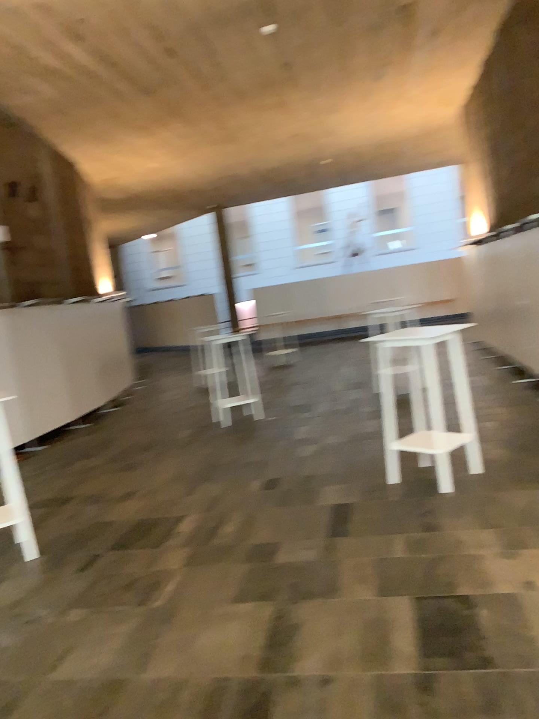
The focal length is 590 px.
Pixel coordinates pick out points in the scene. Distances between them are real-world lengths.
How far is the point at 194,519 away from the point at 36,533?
1.29 metres

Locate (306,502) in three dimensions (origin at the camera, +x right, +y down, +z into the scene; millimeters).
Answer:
(288, 1152, 4520)

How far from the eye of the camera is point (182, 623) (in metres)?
3.05

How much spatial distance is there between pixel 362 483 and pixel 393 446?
386mm

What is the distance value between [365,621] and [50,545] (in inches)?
102

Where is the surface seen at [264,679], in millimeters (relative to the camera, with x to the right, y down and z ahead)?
(-18, 1394, 2520)

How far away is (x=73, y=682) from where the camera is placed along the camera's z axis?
8.85 ft

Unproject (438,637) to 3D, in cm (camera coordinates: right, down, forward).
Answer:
(75, 126, 262)

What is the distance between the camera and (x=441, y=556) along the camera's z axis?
3371 mm

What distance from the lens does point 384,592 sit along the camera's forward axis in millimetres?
3066

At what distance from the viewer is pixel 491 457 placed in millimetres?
4938

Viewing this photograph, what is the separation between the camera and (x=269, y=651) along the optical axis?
2.70 m

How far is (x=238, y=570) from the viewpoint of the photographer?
11.7 ft

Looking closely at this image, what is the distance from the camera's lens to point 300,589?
10.6ft

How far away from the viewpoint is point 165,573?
3.66 m
